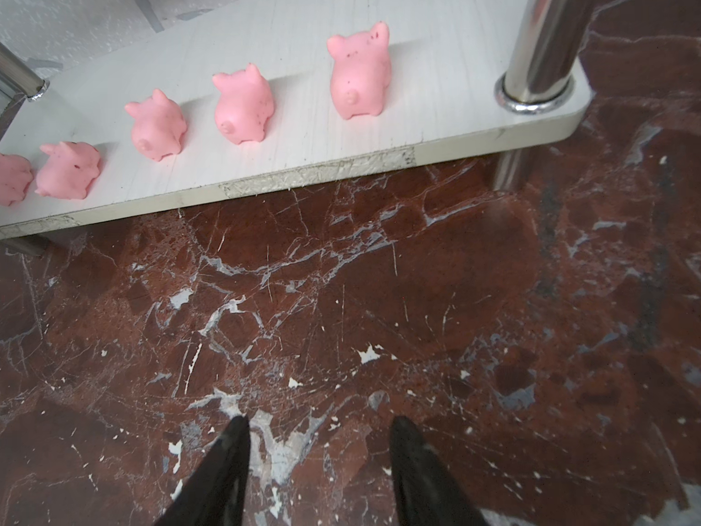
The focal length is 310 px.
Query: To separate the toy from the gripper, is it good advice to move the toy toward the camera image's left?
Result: yes
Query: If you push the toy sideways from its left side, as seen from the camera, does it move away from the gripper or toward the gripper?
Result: toward the gripper
